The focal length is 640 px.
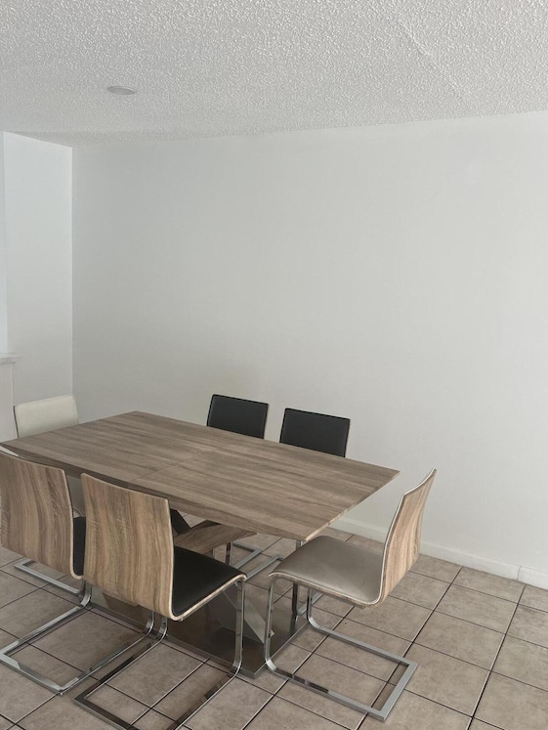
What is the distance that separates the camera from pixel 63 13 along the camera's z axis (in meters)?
2.20

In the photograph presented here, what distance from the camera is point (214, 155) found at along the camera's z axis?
4392 millimetres

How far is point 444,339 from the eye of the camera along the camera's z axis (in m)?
3.71

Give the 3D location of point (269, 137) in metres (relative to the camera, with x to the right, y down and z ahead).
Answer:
(-0.03, -1.47, 4.16)

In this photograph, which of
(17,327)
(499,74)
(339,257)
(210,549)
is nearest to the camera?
(499,74)

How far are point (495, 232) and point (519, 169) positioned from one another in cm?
34

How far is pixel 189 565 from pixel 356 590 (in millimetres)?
674

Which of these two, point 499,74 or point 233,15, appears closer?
point 233,15

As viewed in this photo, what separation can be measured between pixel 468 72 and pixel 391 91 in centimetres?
43

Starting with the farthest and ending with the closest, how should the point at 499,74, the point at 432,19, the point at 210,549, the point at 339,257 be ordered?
1. the point at 339,257
2. the point at 210,549
3. the point at 499,74
4. the point at 432,19

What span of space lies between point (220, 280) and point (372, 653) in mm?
2609

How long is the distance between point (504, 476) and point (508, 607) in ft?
2.28

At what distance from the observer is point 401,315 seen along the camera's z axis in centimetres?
383

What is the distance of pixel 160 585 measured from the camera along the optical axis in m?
2.25

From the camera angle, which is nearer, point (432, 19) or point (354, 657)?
point (432, 19)

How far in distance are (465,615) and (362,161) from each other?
258cm

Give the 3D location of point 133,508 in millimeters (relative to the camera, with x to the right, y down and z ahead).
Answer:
(-494, 504, 2236)

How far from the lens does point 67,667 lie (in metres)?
2.61

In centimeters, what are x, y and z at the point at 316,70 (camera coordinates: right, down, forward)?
(18, -126, 276)

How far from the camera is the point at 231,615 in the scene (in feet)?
9.90

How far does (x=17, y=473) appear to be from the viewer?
8.23 ft

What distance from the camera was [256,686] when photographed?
8.38 feet

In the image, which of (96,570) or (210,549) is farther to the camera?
(210,549)
